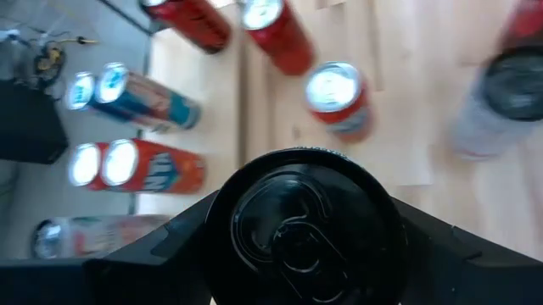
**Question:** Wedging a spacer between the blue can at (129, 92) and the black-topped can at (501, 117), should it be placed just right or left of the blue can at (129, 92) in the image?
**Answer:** Right.

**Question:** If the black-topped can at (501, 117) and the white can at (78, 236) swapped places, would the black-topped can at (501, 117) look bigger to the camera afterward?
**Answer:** No.

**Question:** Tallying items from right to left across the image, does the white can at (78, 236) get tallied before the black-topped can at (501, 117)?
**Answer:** No.

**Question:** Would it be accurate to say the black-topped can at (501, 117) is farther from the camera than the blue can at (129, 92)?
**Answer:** No.

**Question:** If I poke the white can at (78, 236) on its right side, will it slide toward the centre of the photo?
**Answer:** No.

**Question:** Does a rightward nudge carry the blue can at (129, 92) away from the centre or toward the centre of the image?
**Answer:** Toward the centre.

